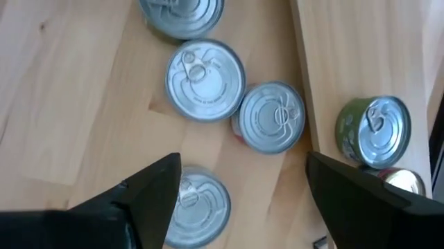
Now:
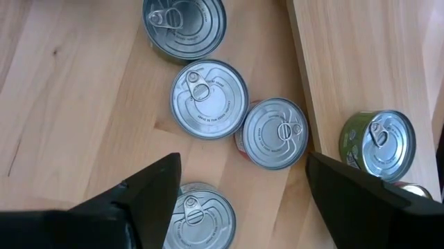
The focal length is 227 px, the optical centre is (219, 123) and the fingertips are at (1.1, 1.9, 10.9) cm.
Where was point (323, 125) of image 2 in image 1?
[320, 109]
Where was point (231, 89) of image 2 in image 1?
[228, 71]
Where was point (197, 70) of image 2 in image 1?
[193, 51]
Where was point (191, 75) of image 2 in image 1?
[186, 56]
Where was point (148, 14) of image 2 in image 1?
out of view
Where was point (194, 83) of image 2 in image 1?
[190, 64]
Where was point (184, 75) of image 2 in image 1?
[180, 55]
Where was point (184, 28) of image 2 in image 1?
[180, 5]
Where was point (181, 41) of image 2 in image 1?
[177, 19]
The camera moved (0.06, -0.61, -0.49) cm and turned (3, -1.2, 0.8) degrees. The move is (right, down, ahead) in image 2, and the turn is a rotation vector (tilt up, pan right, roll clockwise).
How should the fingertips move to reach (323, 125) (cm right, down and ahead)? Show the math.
Match in image 1: (320, 109)
Lens distortion: small
With the camera's turn undone = (320, 109) rotated by (-3, 1.2, -0.8) degrees = (325, 119)
Parallax in y = 119 - 125 = -6 px, too small to triangulate
Depth by eye ≈ 27.8 cm
Right of the camera ≈ 12.9 cm
Down from the camera ≈ 0.2 cm
Offset = (right, down, depth) - fingertips = (12.9, 0.2, 27.8) - (1.1, 1.9, 10.9) = (11.8, -1.7, 16.9) cm
Between the fingers? no
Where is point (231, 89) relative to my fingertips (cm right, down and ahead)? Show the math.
Match in image 1: (228, 71)
Lens distortion: small
With the camera's turn undone = (228, 71) rotated by (-3, 1.2, -0.8) degrees = (232, 83)
Parallax in y = 83 - 89 = -6 px, too small to triangulate
Depth by eye ≈ 25.2 cm
Right of the camera = (x - centre x) × depth / focal length = (231 - 219) × 25.2 / 227 = 1.3 cm
Down from the camera = (y - centre y) × depth / focal length = (89 - 123) × 25.2 / 227 = -3.8 cm
Offset = (right, down, depth) - fingertips = (1.3, -3.8, 25.2) - (1.1, 1.9, 10.9) = (0.2, -5.7, 14.3) cm
Between the fingers? no
